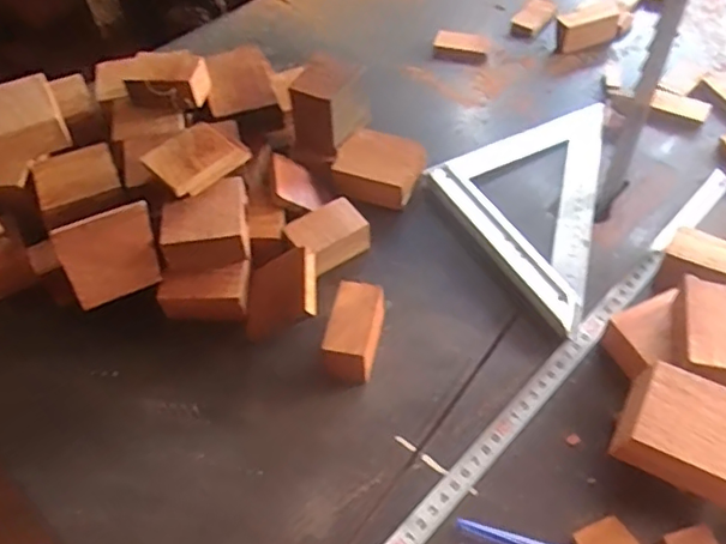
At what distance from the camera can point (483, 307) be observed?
18.55 inches

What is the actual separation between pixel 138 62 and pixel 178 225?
16.7 centimetres

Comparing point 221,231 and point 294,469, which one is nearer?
point 294,469

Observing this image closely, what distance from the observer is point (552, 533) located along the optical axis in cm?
37.3

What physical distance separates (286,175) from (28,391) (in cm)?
23.5

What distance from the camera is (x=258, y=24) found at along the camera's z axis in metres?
0.702

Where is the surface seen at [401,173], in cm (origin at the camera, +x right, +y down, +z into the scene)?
(3.0, -7.7, 52.1)

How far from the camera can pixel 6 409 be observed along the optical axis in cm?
43.9

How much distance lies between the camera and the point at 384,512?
1.268 feet

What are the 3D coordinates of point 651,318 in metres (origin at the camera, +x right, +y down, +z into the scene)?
(0.186, 0.030, 0.428)

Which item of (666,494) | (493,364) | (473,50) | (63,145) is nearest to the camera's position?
(666,494)

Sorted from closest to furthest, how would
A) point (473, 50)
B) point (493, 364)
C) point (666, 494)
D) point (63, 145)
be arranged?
point (666, 494) → point (493, 364) → point (63, 145) → point (473, 50)

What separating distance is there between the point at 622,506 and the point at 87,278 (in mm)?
360

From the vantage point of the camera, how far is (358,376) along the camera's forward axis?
0.439 meters

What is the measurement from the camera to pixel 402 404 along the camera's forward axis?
0.429m

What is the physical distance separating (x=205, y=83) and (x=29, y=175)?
150mm

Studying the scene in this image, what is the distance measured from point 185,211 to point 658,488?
35.1 centimetres

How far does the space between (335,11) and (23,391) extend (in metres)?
0.513

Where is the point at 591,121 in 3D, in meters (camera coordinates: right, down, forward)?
(0.204, -0.135, 0.594)

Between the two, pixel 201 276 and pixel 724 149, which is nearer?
pixel 201 276

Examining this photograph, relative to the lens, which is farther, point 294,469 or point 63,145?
point 63,145

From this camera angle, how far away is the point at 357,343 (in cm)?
42.0

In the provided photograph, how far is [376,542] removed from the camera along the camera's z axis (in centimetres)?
37.2
